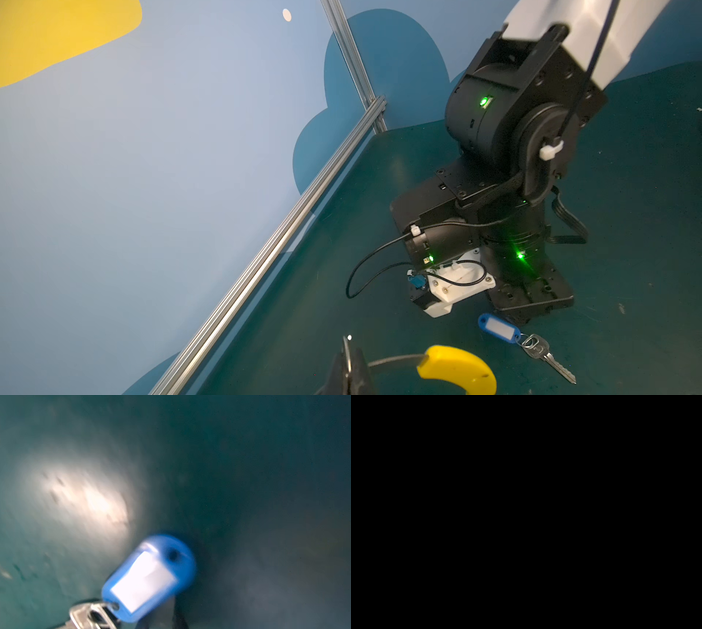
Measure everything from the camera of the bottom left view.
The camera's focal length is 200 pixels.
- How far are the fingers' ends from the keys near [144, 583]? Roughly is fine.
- Approximately 3 centimeters
